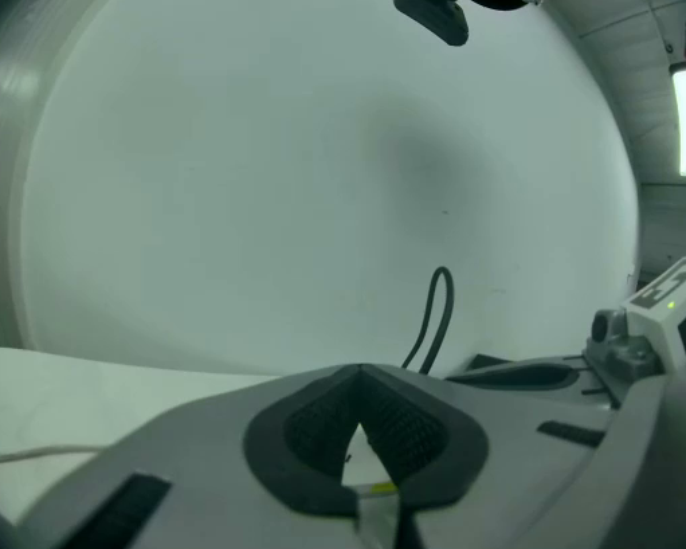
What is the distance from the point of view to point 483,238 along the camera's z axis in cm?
23.2

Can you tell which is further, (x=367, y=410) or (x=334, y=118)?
(x=334, y=118)

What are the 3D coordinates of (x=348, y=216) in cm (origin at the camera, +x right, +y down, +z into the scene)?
(0.6, -6.3, 21.6)

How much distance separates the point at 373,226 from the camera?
0.725ft

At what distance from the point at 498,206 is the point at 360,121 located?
0.210 m

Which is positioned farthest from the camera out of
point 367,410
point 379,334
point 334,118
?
point 379,334

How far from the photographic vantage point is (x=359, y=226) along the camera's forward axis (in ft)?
0.721

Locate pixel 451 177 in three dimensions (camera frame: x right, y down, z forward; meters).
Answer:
(0.129, -0.116, 0.208)

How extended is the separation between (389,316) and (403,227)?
0.111m

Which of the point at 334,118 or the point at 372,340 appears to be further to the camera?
the point at 372,340

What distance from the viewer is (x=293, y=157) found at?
7.44 inches

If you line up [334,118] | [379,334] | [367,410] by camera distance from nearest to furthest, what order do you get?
[367,410] → [334,118] → [379,334]

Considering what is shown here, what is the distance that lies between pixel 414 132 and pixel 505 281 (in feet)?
0.787

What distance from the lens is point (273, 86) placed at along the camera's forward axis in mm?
162

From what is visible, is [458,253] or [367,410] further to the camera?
[458,253]

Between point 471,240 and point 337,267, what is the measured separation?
6.95 inches

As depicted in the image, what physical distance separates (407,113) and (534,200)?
237mm

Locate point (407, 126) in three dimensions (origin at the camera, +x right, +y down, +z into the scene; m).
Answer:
(0.070, -0.164, 0.187)

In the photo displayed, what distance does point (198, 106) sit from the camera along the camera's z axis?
6.23 inches

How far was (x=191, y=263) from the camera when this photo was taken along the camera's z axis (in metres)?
0.205

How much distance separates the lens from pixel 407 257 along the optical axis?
23.3 cm

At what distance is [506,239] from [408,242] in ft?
0.510

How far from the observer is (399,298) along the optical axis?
0.245 meters
